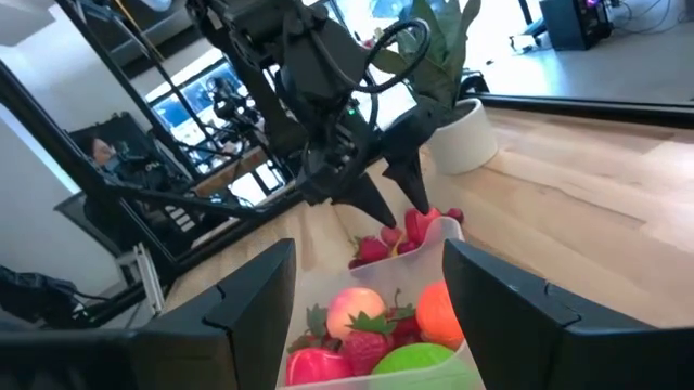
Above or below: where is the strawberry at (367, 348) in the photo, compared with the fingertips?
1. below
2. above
1.
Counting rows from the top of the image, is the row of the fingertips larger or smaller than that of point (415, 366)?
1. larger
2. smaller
2.
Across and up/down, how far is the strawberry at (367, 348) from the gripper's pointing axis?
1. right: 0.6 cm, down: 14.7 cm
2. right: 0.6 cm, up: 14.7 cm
1.
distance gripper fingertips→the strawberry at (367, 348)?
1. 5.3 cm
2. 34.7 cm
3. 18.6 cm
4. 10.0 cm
3.
